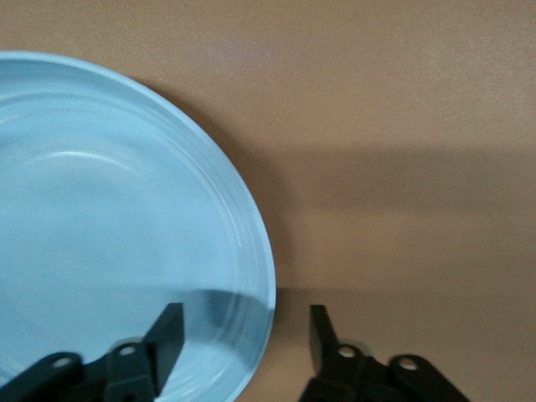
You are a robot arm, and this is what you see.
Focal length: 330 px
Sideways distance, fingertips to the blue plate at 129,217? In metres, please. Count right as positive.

-0.058

